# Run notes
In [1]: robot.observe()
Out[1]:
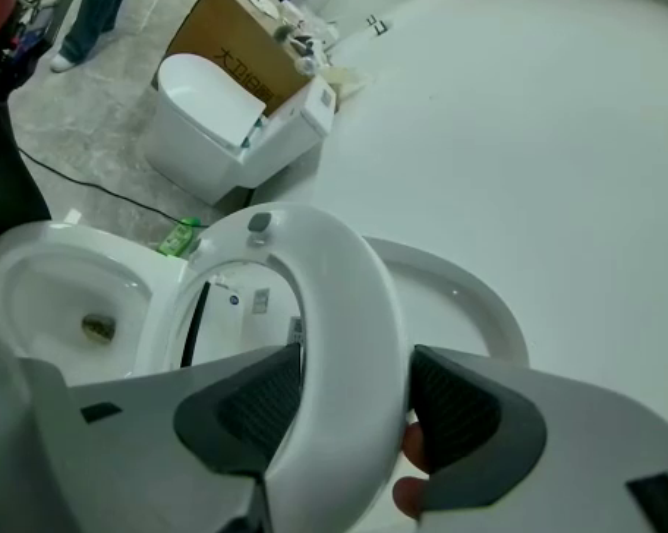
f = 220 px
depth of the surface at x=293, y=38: 71.0 centimetres.
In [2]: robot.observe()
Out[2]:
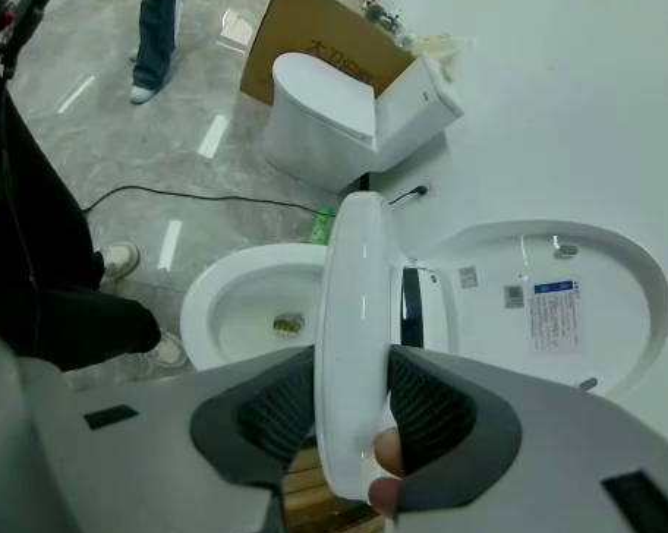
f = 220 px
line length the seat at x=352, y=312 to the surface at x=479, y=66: 110.3 centimetres.
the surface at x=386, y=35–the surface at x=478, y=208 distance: 80.9 centimetres.
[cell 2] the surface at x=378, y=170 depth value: 86.7 centimetres.
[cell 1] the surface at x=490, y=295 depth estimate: 21.9 centimetres.
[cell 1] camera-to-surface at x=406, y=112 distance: 57.3 centimetres.
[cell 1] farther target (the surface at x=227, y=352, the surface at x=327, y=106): The surface at x=327, y=106.
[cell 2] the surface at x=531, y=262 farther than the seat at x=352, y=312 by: 25.1 centimetres.
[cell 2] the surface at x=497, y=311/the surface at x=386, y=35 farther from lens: The surface at x=386, y=35.
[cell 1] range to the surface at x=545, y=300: 21.9 centimetres.
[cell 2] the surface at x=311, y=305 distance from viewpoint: 67.4 centimetres.
